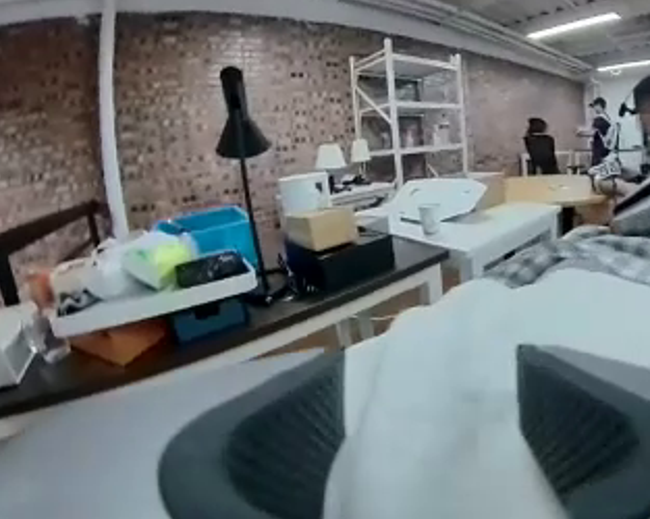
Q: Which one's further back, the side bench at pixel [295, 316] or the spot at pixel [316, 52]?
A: spot at pixel [316, 52]
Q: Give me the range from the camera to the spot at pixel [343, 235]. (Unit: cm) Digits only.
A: 75.8
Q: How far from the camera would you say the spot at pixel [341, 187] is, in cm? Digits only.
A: 248.5
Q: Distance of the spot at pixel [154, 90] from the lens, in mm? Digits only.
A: 2276
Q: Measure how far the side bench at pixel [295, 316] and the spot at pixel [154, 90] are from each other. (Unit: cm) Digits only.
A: 249.5
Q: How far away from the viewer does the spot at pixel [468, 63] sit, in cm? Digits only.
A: 334.9
